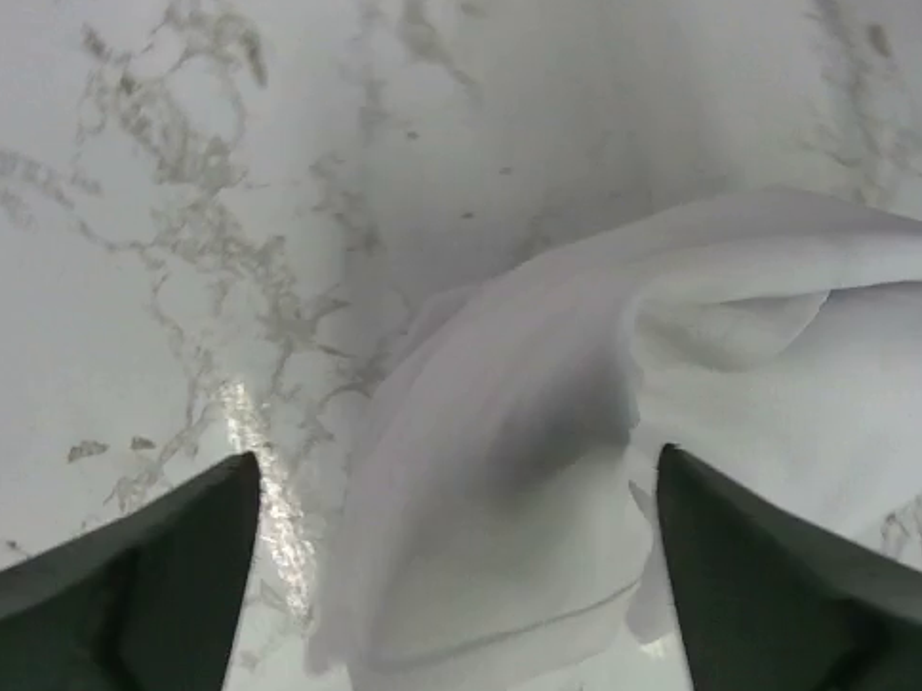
1. The gripper must shift which way to line up with the crumpled white t-shirt at <606, 429>, left or right?
For the crumpled white t-shirt at <606, 429>, it's right.
2. how far forward must the claw go to be level with the crumpled white t-shirt at <606, 429>
Report lengths in cm.
1.3 centimetres or so.
